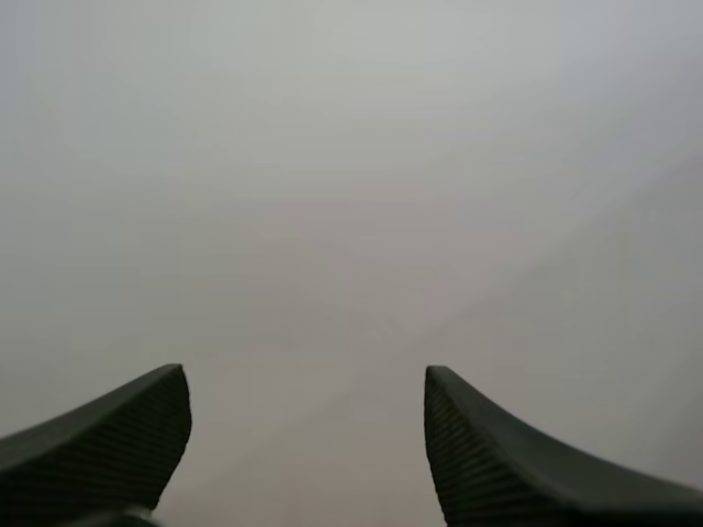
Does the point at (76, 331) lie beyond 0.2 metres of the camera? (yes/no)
yes

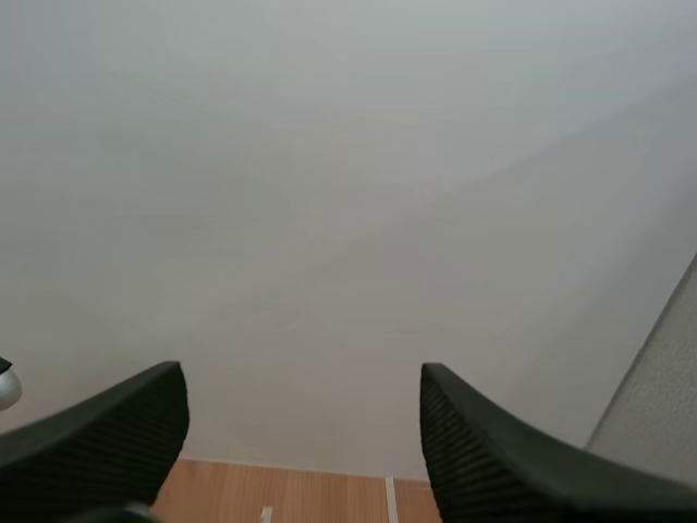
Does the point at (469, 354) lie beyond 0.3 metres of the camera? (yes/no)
yes

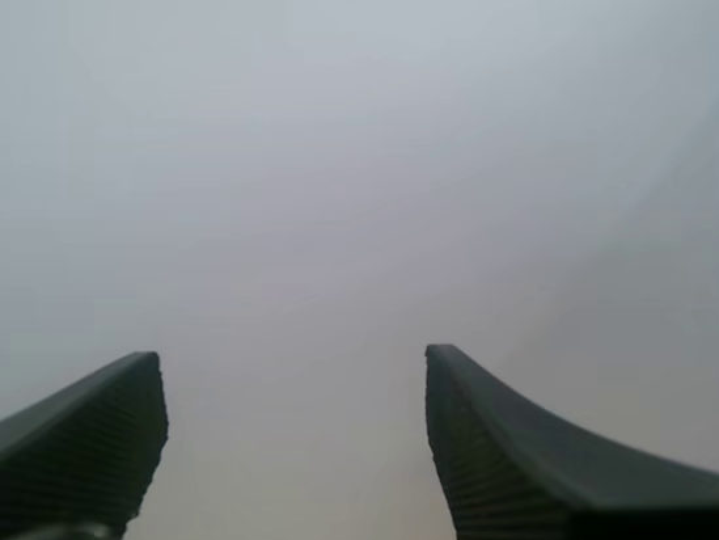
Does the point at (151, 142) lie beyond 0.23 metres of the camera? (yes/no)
yes

